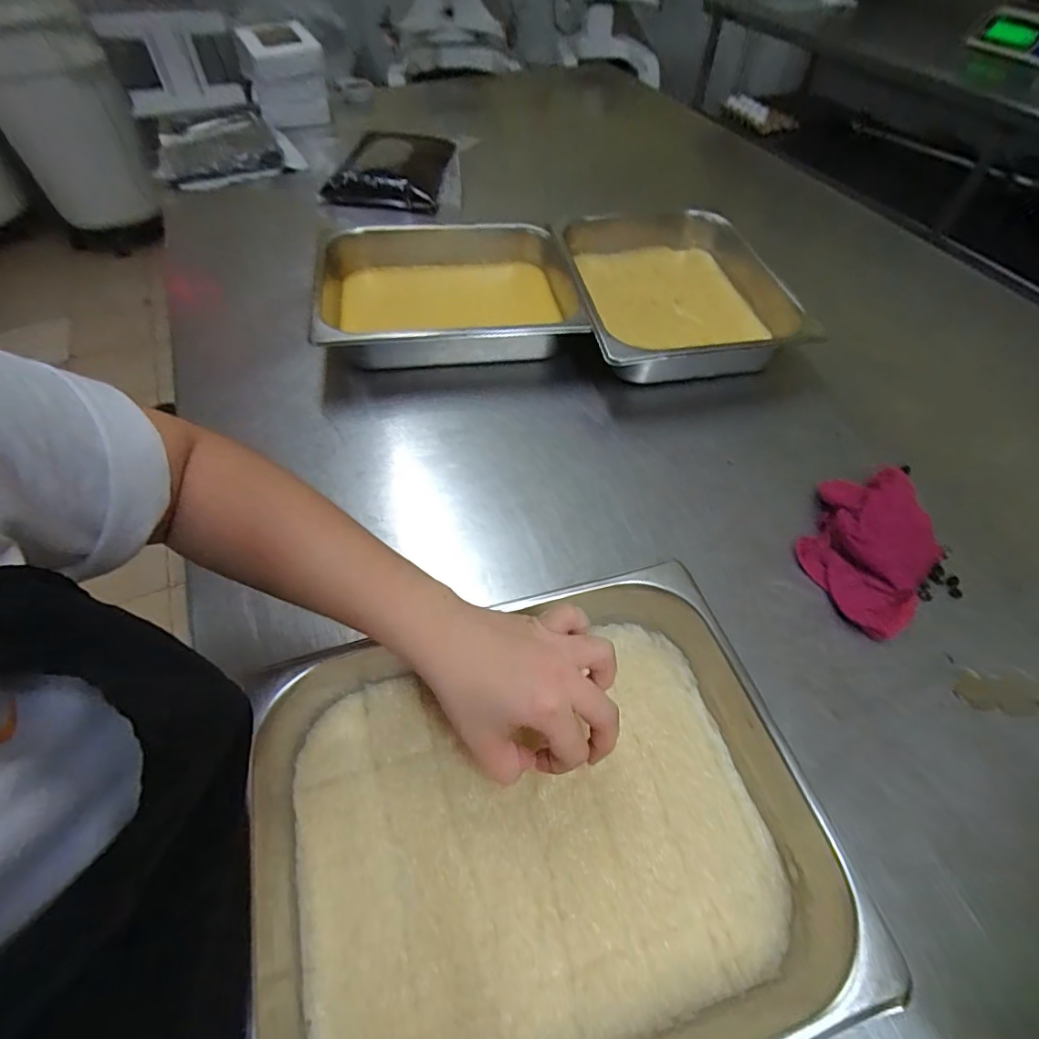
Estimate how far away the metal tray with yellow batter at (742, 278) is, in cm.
67.6
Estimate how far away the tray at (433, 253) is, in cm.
66.2
